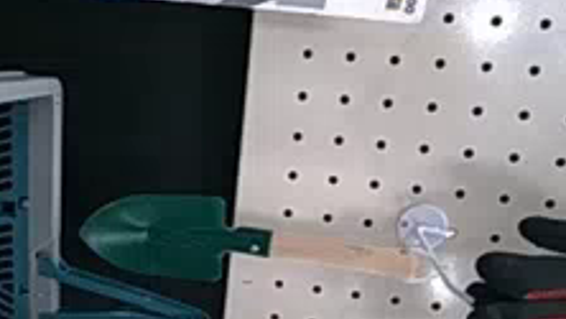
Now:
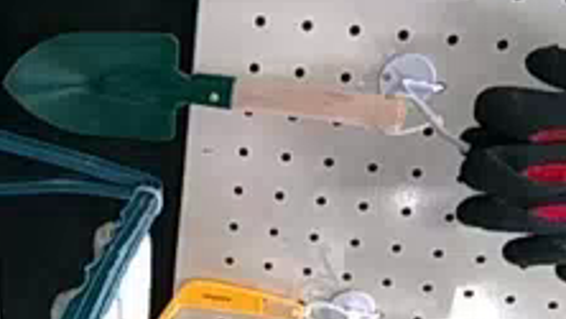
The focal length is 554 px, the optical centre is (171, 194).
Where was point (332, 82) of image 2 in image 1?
[356, 227]
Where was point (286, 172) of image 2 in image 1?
[318, 302]
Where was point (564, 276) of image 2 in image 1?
out of view
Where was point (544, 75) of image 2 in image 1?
[537, 239]
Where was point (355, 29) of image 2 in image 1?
[375, 183]
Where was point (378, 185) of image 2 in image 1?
[401, 316]
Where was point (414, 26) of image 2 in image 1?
[425, 182]
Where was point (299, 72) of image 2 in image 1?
[327, 218]
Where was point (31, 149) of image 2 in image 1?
[98, 285]
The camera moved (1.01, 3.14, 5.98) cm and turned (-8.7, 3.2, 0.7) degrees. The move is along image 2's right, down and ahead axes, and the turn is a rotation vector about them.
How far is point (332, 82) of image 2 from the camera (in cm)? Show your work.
Match in image 1: (356, 227)
Lens distortion: small
Without the rotation = (356, 227) rotated by (8.7, -3.2, -0.7) degrees = (322, 141)
Disparity in y = 141 - 82 = 59 px
Pixels from centre = 141 - 194 = -53 px
Depth = (focal length · move down - pixels from centre · move ahead) / disparity = (554 · 3.14 - (-53) · 5.98) / 59 = (1739.56 - (-316.94)) / 59 = 2056.5 / 59 = 34.9 cm
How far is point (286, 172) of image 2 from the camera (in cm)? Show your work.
Match in image 1: (318, 302)
Lens distortion: small
Without the rotation = (318, 302) rotated by (8.7, -3.2, -0.7) degrees = (284, 214)
Disparity in y = 214 - 172 = 42 px
Pixels from centre = 214 - 194 = 20 px
Depth = (focal length · move down - pixels from centre · move ahead) / disparity = (554 · 3.14 - 20 · 5.98) / 42 = (1739.56 - 119.6) / 42 = 1619.96 / 42 = 38.6 cm
